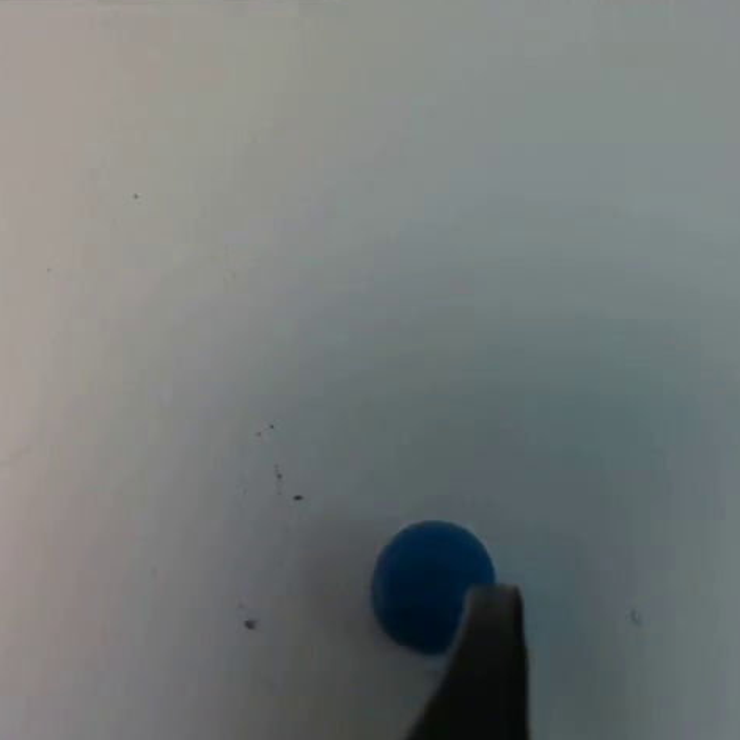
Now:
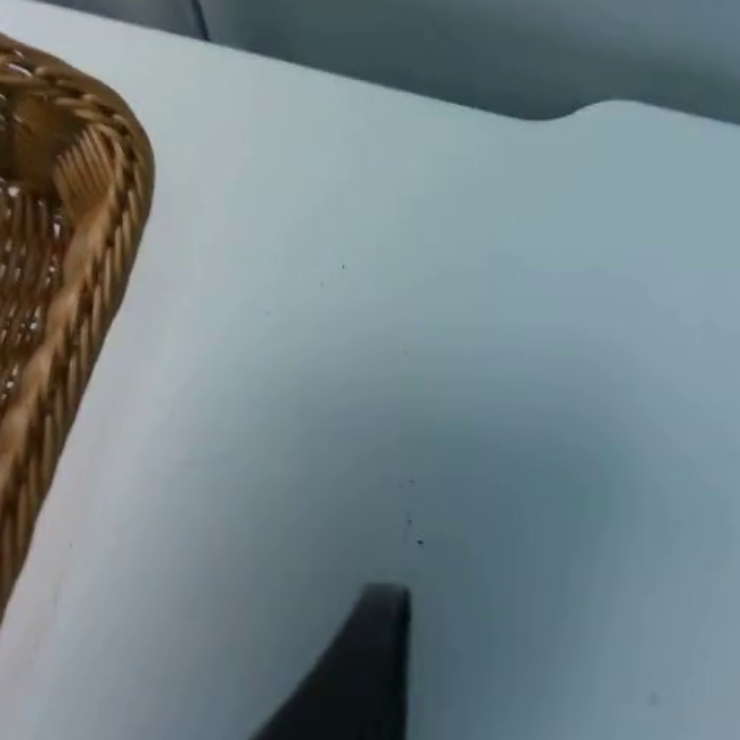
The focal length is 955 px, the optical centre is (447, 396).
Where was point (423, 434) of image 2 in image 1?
[270, 365]
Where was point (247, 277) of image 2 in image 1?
[11, 235]
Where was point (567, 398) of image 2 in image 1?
[438, 281]
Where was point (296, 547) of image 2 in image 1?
[136, 541]
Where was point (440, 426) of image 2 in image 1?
[290, 351]
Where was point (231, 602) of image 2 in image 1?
[65, 630]
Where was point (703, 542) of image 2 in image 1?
[639, 406]
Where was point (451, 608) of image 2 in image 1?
[351, 564]
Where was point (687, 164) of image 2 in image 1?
out of view
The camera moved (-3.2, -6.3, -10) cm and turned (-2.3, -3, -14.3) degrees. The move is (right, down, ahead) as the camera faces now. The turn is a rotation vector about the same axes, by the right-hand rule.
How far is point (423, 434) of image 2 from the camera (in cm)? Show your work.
Match in image 1: (270, 365)
Lens distortion: small
Corrected for the turn = (270, 365) rotated by (2.3, 3, 14.3) degrees = (338, 291)
Parallax in y = 291 − 434 = -143 px
Pixels from centre = 291 − 396 = -105 px
Depth = (focal length × move down − pixels from centre × move ahead) ÷ parallax = (955 × (-6.3) − (-105) × (-10)) ÷ (-143) = (-6016.5 − 1050) ÷ (-143) = -7066.5 ÷ (-143) = 49.4 cm
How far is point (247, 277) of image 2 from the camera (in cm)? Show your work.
Match in image 1: (11, 235)
Lens distortion: small
Corrected for the turn = (11, 235) rotated by (2.3, 3, 14.3) degrees = (123, 104)
Parallax in y = 104 − 277 = -173 px
Pixels from centre = 104 − 396 = -292 px
Depth = (focal length × move down − pixels from centre × move ahead) ÷ parallax = (955 × (-6.3) − (-292) × (-10)) ÷ (-173) = (-6016.5 − 2920) ÷ (-173) = -8936.5 ÷ (-173) = 51.7 cm
